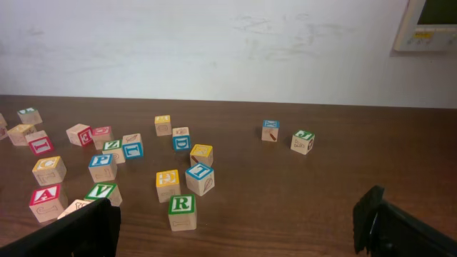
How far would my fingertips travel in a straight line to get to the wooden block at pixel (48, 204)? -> 0.299 m.
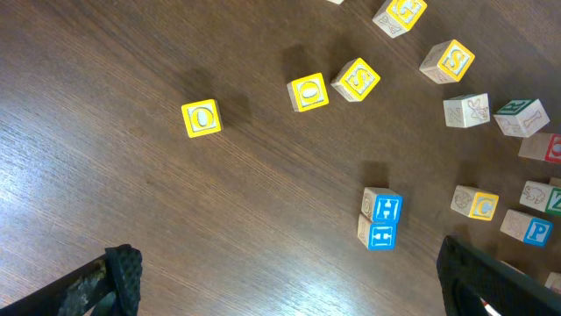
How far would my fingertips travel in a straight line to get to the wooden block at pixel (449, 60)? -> 0.282 m.
